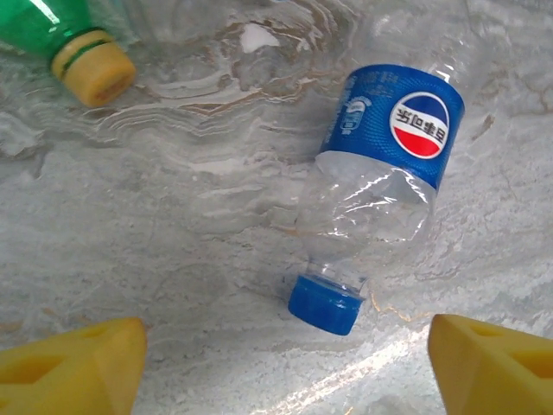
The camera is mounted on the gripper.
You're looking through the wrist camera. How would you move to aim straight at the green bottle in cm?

left: 9.8 cm; up: 7.8 cm

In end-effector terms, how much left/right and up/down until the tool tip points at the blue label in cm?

right: 4.5 cm; up: 4.8 cm

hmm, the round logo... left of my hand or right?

right

